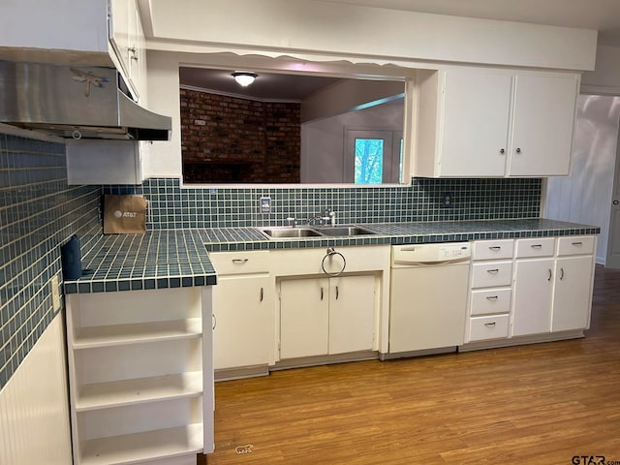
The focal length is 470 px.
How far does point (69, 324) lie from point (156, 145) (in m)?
1.62

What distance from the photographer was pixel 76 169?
87.2 inches

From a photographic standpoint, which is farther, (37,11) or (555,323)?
(555,323)

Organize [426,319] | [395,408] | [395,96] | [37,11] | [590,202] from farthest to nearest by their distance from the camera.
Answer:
1. [590,202]
2. [395,96]
3. [426,319]
4. [395,408]
5. [37,11]

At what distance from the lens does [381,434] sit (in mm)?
2430

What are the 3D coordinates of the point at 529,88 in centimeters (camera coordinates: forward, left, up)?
(357, -167, 109)

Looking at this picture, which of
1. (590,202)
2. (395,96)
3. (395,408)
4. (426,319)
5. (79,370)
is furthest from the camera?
(590,202)

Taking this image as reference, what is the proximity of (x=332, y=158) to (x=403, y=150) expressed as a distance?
3538 mm

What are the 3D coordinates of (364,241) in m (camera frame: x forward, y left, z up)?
(3.08, -0.36, -0.06)

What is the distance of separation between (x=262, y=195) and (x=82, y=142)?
55.5 inches

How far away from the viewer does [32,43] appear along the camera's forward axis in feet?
3.49

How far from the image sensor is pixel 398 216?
12.5 ft

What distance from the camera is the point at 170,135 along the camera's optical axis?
9.86ft

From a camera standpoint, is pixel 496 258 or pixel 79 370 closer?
pixel 79 370

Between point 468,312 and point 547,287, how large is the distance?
0.72 metres

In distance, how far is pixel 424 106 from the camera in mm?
3592

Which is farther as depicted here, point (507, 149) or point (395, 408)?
point (507, 149)

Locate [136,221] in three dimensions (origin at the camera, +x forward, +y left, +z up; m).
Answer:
(3.04, 1.12, 0.07)

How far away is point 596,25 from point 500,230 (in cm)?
167

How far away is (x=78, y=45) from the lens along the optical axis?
1.10m

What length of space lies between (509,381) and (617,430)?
2.15 feet

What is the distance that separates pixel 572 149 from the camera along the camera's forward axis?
3.77 meters

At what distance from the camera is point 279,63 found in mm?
3299
